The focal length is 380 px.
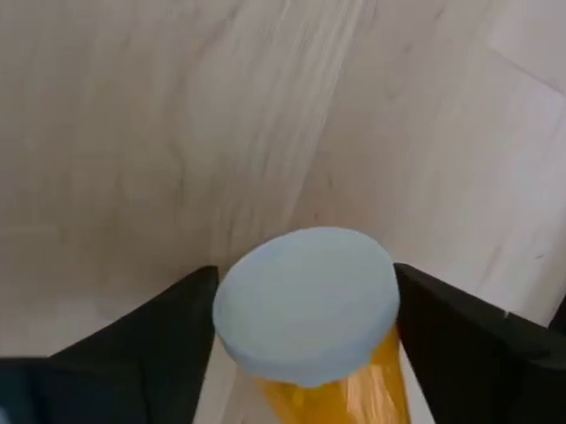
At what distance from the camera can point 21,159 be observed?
0.255ft

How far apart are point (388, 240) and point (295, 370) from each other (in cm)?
6.9

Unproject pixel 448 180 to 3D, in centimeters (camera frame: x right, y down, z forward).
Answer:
(5.6, -1.1, 13.1)

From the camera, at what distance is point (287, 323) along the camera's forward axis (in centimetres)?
7.9

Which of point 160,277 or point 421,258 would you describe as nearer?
point 160,277

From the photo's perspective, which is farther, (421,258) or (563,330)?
(563,330)

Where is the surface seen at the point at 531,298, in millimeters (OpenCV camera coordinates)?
(112, 39, 176)

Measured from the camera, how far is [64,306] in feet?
0.299

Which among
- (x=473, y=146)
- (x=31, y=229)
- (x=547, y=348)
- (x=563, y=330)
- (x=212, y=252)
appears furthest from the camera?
(x=563, y=330)

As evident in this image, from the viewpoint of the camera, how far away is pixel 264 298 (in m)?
0.086

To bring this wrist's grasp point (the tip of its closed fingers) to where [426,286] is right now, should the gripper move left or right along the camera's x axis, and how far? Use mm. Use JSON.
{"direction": "right", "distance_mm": 27}

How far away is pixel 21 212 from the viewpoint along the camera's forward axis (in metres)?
0.081

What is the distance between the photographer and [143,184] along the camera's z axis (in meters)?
0.090

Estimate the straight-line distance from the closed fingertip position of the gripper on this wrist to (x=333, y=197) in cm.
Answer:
2.5

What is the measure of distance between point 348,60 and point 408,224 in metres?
0.058

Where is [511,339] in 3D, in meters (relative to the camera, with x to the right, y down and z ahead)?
(0.038, 0.021, 0.065)

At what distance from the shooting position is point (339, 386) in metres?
0.074

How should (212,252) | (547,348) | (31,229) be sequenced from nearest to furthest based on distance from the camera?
(547,348), (31,229), (212,252)

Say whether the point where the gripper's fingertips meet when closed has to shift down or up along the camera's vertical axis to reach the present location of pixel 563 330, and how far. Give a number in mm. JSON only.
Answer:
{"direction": "down", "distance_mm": 38}

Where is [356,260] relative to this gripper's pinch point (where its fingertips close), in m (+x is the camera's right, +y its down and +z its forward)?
(0.011, -0.007, -0.019)

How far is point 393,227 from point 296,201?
0.038m

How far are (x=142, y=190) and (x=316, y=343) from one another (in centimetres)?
5.3

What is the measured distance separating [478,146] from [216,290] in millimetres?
99

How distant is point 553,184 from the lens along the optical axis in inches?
6.13

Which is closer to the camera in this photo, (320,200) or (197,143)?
(197,143)

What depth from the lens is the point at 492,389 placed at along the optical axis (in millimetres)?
66

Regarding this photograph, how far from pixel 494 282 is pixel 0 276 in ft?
0.559
